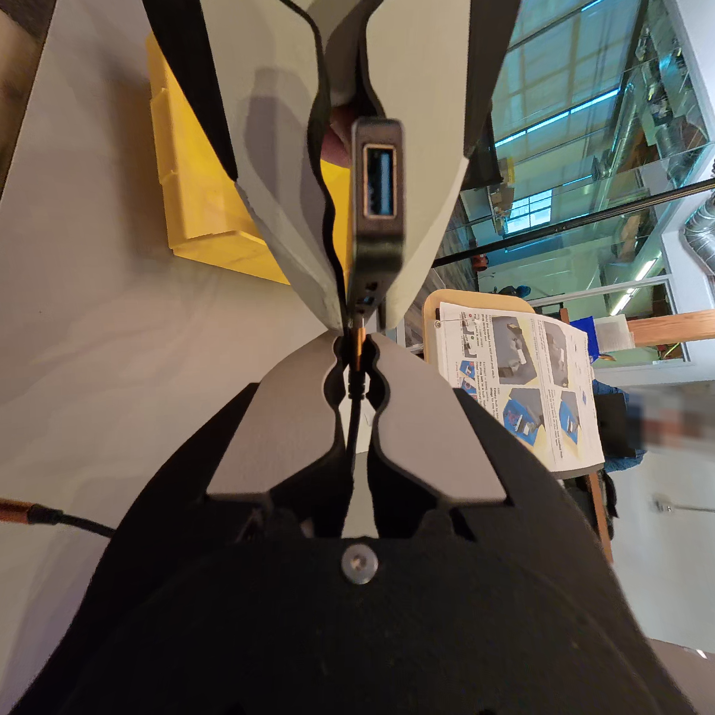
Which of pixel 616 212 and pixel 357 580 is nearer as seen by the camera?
pixel 357 580

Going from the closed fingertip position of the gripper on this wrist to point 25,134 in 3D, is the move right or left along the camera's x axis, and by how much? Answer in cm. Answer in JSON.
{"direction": "left", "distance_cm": 24.5}

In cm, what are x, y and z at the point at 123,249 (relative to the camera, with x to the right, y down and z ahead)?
(-20.8, -9.6, 26.7)

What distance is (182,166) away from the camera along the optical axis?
267mm

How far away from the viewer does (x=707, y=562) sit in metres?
3.14

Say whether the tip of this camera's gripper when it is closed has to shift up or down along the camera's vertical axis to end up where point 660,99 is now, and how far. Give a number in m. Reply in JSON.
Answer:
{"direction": "up", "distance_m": 3.129}

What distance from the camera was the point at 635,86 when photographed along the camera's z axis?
4.04 m

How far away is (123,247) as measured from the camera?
26.7 centimetres

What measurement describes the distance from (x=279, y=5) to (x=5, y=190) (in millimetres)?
265

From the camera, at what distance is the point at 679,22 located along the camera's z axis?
2547 mm

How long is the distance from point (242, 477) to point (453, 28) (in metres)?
0.12

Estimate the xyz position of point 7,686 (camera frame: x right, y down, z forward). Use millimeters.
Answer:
(-211, 198, 181)

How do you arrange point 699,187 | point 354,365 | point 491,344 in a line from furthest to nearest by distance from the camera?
1. point 699,187
2. point 491,344
3. point 354,365

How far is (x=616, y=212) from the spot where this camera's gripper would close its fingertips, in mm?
2080

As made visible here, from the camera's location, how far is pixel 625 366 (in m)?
3.28

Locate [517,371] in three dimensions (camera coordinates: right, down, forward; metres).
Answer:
(0.281, 0.025, 0.526)

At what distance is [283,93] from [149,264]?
0.27 meters

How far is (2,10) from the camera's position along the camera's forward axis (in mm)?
249

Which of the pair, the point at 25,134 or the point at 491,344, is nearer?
the point at 25,134

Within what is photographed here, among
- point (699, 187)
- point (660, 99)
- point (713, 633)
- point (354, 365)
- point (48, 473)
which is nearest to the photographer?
point (354, 365)

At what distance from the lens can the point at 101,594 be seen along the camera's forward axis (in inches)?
1.91

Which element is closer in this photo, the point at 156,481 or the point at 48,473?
the point at 156,481

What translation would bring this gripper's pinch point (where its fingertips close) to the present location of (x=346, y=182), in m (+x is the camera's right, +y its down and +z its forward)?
(-0.018, -0.281, 0.355)

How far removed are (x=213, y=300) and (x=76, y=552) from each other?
243 mm

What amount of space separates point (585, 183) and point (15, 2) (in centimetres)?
672.4

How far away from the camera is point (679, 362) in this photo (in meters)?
3.08

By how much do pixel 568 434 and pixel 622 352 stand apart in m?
4.08
